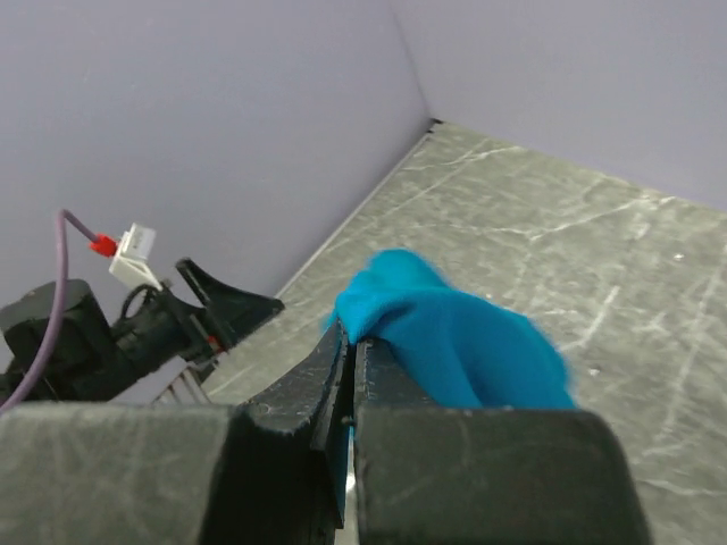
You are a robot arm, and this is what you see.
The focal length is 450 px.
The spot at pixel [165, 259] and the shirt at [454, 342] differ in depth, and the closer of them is the shirt at [454, 342].
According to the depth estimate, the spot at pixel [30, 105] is twenty-one inches from the camera.
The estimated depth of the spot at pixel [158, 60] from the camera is twenty-three inches.
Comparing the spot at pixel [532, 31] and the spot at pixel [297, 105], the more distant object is the spot at pixel [297, 105].
